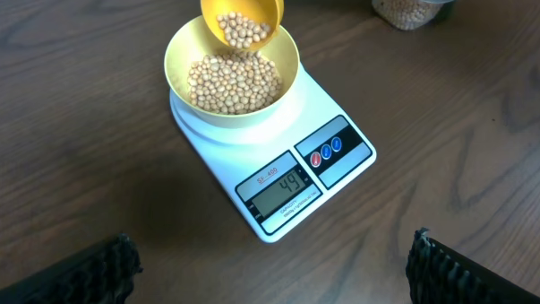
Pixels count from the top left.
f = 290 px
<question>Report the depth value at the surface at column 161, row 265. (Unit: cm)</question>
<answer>26.0</answer>
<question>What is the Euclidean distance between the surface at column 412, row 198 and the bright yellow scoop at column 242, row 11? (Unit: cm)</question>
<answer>25.1</answer>
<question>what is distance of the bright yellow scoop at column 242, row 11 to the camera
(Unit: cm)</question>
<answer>25.9</answer>
